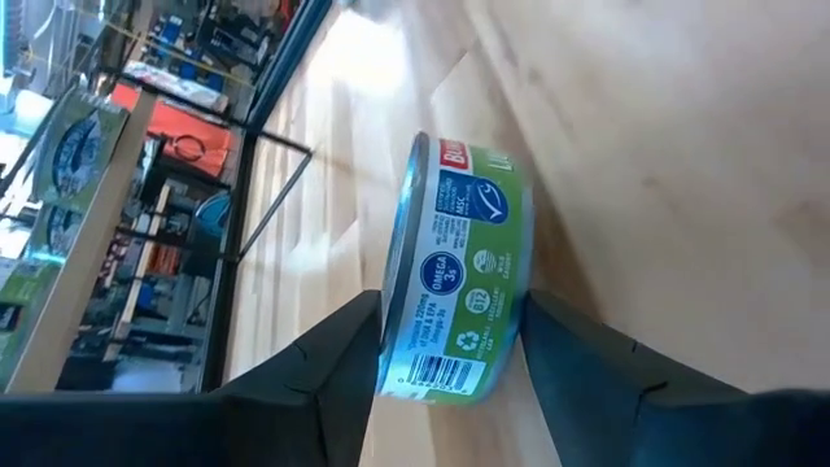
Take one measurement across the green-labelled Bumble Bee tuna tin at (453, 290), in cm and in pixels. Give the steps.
True size ≈ 7.1 cm
Endpoints: (434, 402), (479, 148)
Apparent size = √((479 − 434)² + (402 − 148)²) = 258 px
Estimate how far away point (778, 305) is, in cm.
9.4
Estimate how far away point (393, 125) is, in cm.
28.2
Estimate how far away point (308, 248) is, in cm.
34.4
